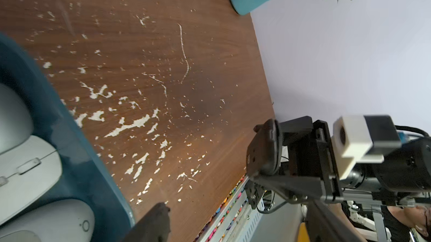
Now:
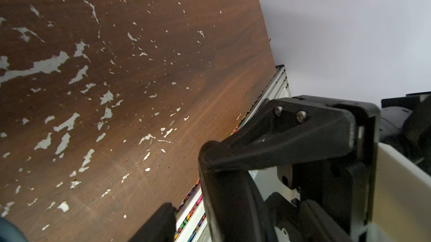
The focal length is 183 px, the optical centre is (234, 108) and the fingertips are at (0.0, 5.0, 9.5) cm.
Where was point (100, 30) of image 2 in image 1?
[166, 101]
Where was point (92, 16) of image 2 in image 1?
[164, 93]
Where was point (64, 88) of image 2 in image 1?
[144, 136]
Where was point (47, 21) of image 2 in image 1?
[143, 97]
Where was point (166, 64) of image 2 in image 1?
[199, 122]
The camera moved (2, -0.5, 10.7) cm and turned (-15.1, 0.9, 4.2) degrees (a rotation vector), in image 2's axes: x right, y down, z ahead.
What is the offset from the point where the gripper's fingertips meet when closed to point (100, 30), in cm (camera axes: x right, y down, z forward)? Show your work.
In image 1: (166, 101)
Lens distortion: small
Corrected for the turn = (166, 101) rotated by (15.1, -0.9, -4.2) degrees = (158, 56)
Parallax in x = 158 − 100 = 58 px
Pixels from centre = 158 − 234 = -76 px
Depth = (focal length × move right − pixels from centre × move ahead) ÷ parallax = (183 × 2 − (-76) × 10.7) ÷ 58 = (366 − (-813.2)) ÷ 58 = 1179.2 ÷ 58 = 20.3 cm
Right of the camera ≈ -14.9 cm
Down from the camera ≈ -8.1 cm
Offset = (right, down, depth) − fingertips = (-14.9, -8.1, 20.3) − (0.0, 5.0, 9.5) = (-14.9, -13.1, 10.8) cm
If I closed now, would that point be between the fingertips? no
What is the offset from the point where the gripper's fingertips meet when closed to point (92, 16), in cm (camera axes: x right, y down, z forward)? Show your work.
In image 1: (164, 93)
Lens distortion: small
Corrected for the turn = (164, 93) rotated by (15.1, -0.9, -4.2) degrees = (154, 48)
Parallax in x = 154 − 92 = 62 px
Pixels from centre = 154 − 234 = -80 px
Depth = (focal length × move right − pixels from centre × move ahead) ÷ parallax = (183 × 2 − (-80) × 10.7) ÷ 62 = (366 − (-856)) ÷ 62 = 1222 ÷ 62 = 19.7 cm
Right of the camera ≈ -15.3 cm
Down from the camera ≈ -9.3 cm
Offset = (right, down, depth) − fingertips = (-15.3, -9.3, 19.7) − (0.0, 5.0, 9.5) = (-15.3, -14.3, 10.2) cm
If I closed now, would that point be between the fingertips? no
